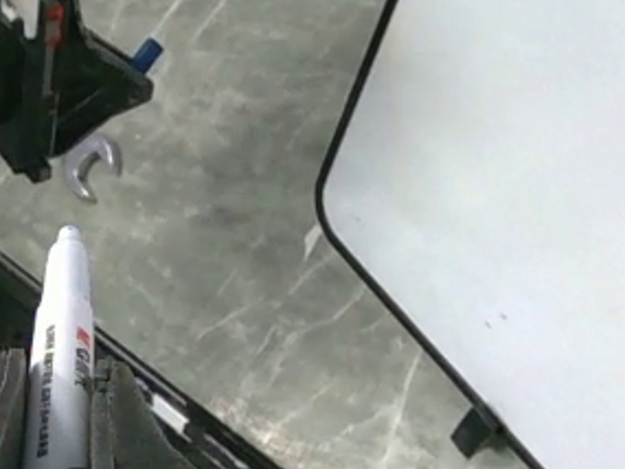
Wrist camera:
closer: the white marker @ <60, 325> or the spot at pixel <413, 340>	the white marker @ <60, 325>
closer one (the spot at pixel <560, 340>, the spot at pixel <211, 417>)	the spot at pixel <560, 340>
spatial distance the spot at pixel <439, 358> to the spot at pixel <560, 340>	0.065 meters
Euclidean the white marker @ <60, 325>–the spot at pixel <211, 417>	0.400 meters
